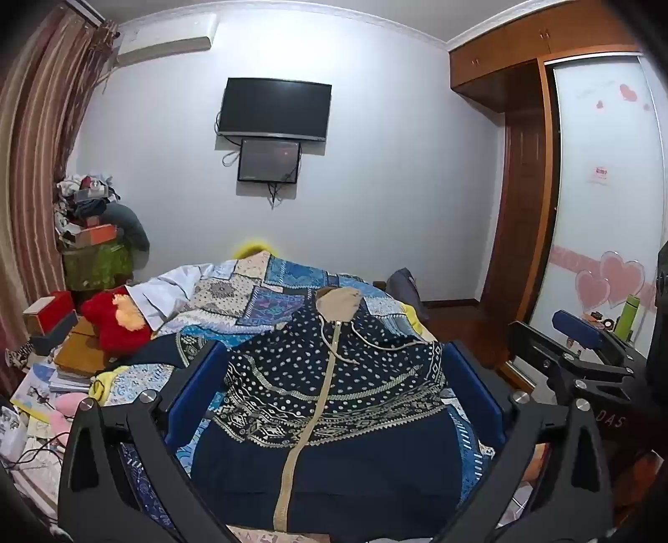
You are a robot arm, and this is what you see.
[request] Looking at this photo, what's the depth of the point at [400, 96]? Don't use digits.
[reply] one hundred sixty-seven centimetres
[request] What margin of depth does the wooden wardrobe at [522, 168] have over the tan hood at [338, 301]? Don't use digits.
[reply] ninety-seven centimetres
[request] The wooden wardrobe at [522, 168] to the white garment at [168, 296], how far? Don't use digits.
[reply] two hundred seventy-two centimetres
